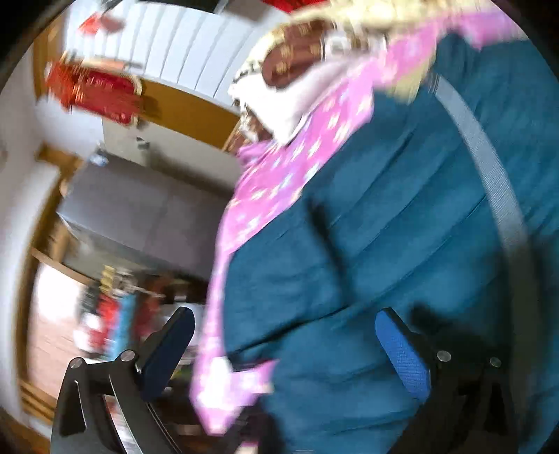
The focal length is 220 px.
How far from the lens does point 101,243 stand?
0.992 metres

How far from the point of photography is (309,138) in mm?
447

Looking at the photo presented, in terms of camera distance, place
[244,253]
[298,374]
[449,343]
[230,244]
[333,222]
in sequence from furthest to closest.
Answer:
[230,244] → [244,253] → [333,222] → [298,374] → [449,343]

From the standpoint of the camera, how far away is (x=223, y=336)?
10.28 inches

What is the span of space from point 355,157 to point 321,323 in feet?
0.587

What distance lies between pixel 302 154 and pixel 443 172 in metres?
0.367

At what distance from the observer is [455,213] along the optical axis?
0.374 feet

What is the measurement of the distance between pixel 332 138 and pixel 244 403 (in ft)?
1.644

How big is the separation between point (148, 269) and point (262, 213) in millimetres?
1188

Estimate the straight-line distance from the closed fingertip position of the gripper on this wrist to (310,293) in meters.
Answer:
0.075

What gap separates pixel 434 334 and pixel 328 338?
97 millimetres

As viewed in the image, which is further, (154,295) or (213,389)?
(154,295)

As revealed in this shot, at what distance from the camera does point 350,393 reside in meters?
0.135

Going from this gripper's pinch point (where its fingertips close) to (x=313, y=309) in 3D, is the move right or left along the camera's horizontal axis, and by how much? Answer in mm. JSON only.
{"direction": "right", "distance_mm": 28}

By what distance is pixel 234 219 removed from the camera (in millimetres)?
664

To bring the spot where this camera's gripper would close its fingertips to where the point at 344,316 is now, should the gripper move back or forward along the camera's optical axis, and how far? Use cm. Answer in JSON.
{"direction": "forward", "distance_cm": 4.7}

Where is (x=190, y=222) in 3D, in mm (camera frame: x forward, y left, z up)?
(1229, 560, 154)

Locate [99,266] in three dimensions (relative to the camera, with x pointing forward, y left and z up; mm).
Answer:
(1300, 1498, -152)

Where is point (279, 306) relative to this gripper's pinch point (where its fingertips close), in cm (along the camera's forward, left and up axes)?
(8.8, 0.4, -2.4)

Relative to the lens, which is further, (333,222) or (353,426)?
(333,222)

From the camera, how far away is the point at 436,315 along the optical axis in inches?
4.21

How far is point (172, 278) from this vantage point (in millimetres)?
1234

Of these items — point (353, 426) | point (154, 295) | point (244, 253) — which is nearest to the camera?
point (353, 426)

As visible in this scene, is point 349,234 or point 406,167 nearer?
point 406,167

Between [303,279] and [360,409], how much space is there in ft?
0.431

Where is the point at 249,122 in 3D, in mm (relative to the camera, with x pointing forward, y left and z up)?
(750, 129, 504)

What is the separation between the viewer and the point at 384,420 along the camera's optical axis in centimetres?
9.8
